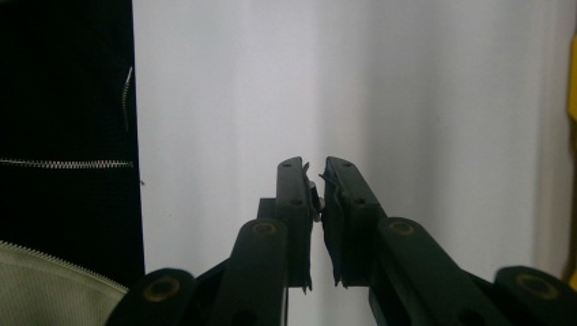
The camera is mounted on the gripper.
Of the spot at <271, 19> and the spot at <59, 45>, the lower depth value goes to the spot at <271, 19>.
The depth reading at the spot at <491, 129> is 8.1 inches.
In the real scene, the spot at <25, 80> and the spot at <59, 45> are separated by 1.5 inches, point to point.
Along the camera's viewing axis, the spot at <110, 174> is 9.4 inches out.
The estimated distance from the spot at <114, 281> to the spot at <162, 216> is 3.2 inches.
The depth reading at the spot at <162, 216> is 7.9 inches.
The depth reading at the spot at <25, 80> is 9.1 inches.
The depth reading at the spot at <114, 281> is 9.1 inches.
